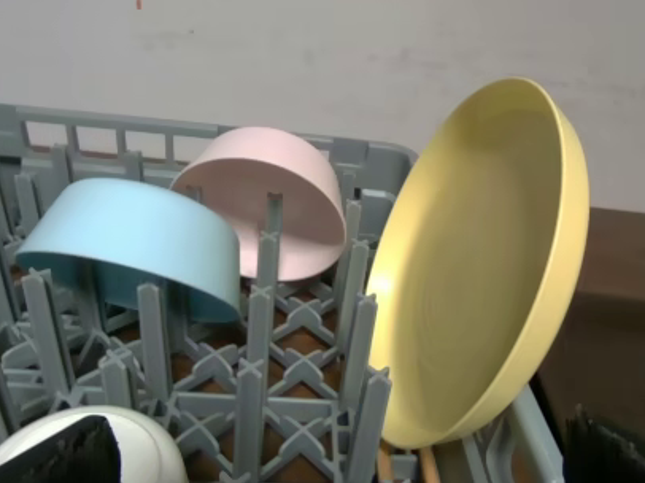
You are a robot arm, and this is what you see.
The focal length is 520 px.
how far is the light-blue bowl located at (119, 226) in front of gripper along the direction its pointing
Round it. 15 centimetres
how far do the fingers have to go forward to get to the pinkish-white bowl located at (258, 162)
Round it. 23 centimetres
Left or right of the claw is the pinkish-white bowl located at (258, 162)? left
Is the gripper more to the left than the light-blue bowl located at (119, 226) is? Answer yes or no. no
